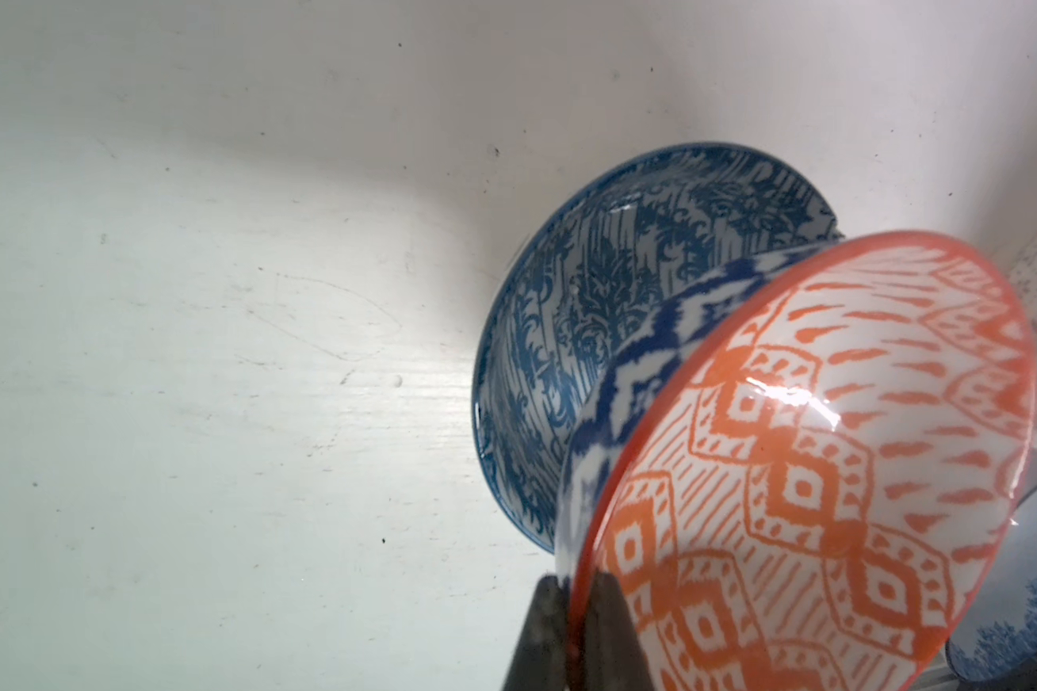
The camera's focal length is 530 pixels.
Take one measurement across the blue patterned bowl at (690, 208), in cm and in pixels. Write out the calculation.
Physical size ≈ 10.0 cm
Opposite edges: (480, 459), (760, 152)
Size in the image = sqrt((760 - 480)^2 + (459 - 152)^2) = 416 px
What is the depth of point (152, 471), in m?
0.159
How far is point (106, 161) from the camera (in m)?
0.134
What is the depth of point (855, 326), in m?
0.131
